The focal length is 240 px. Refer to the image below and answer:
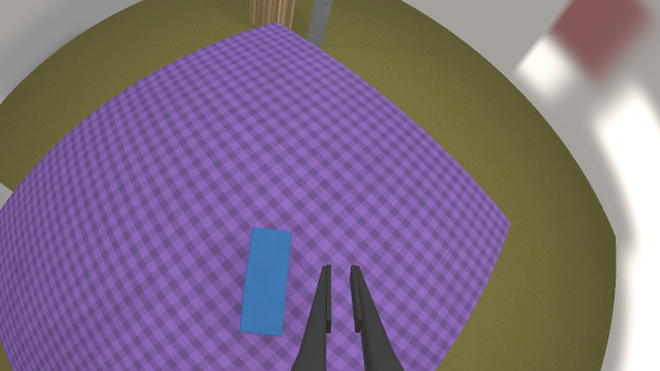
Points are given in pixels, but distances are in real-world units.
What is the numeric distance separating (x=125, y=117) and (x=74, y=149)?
0.128m

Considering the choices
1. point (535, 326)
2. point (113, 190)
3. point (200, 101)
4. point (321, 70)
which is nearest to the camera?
point (113, 190)

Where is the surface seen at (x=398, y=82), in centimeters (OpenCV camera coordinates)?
(63.8, -95.4, 203.5)

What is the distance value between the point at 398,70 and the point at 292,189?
226.8 cm

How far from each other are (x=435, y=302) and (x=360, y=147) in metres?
0.267

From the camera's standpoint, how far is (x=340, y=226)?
0.319 m

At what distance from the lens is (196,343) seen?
0.694 ft

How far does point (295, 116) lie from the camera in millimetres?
386

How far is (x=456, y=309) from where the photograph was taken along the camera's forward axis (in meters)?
0.295

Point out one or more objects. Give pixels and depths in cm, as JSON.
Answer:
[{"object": "block", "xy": [265, 282], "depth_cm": 22.1}]

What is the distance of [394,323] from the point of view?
0.897 ft

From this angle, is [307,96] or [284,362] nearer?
[284,362]

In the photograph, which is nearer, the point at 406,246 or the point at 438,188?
the point at 406,246

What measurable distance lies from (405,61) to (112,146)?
2.640 m

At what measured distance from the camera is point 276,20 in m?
1.830

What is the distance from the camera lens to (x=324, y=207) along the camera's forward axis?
0.326 metres

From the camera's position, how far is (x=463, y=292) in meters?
0.310

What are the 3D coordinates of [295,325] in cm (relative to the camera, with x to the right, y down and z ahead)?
(-4.1, 16.6, 25.1)
